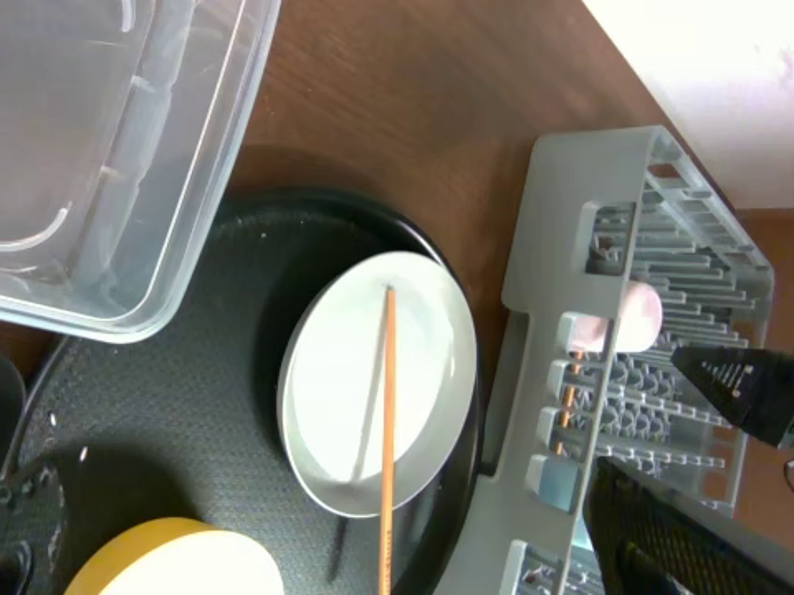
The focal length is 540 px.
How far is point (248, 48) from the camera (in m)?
0.191
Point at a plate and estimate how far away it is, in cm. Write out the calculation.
Position in the image: (330, 397)
Opposite edges: (331, 509), (423, 256)
Size in pixels = √((423 − 331)² + (509 − 256)²) = 269 px
Real size ≈ 18.5 cm
Distance = focal length × real size ÷ size in pixels = 540 × 18.5 ÷ 269 = 37.1 cm
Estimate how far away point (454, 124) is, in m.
0.430
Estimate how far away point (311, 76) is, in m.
0.338
